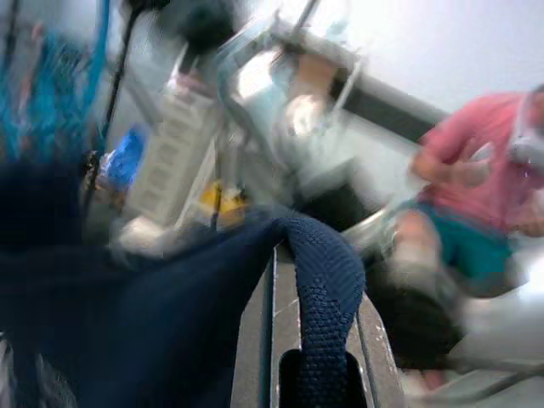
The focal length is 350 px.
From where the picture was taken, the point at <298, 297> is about 7.0 cm away.
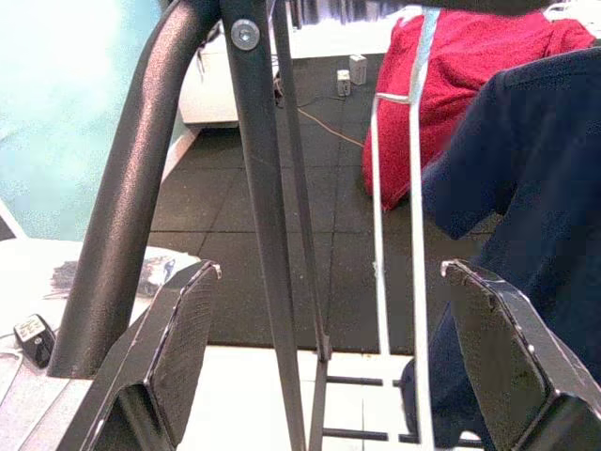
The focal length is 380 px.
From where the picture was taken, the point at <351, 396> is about 85.9 cm away.
